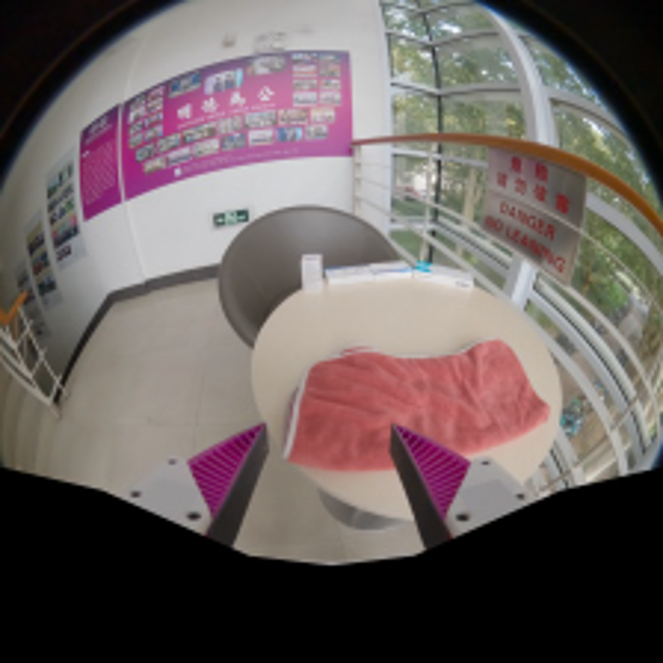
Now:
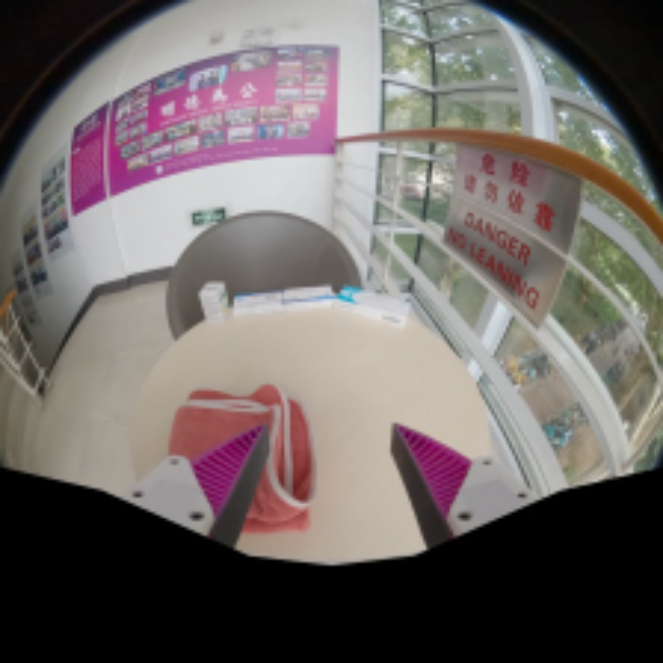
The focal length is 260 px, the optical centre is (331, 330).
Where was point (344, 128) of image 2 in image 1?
[359, 131]
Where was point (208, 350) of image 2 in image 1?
[318, 312]
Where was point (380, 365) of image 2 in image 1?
[467, 315]
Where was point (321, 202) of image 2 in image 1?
[342, 201]
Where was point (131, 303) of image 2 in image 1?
[153, 307]
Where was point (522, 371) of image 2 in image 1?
hidden
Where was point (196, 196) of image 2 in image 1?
[218, 198]
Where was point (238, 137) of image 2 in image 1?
[258, 140]
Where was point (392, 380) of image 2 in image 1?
[479, 325]
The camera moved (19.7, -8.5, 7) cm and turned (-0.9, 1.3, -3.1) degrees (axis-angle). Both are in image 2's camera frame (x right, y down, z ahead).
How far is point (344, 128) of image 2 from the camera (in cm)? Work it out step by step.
Match in image 1: (359, 131)
Lens distortion: too large to triangulate
Depth: about 169.3 cm
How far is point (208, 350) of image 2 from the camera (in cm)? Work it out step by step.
Match in image 1: (318, 312)
Lens distortion: too large to triangulate
Depth: about 45.3 cm
